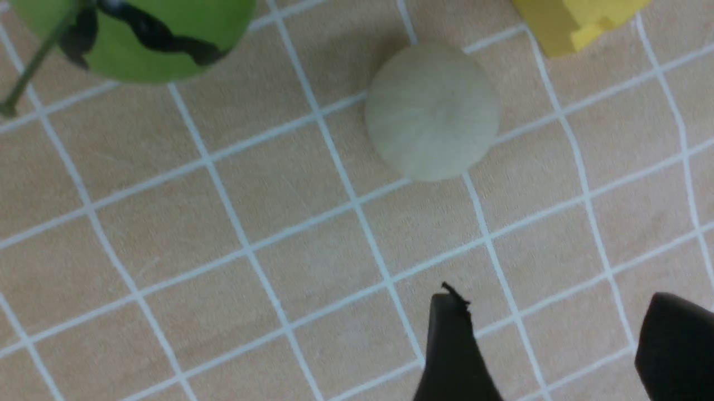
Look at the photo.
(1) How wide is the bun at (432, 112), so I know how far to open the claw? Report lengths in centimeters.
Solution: around 5.6 centimeters
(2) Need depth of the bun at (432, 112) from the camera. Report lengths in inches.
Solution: around 8.1 inches
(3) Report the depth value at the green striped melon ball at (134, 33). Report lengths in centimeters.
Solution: around 13.4 centimeters
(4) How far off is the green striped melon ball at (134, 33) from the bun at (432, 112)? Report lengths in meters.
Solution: around 0.114 meters
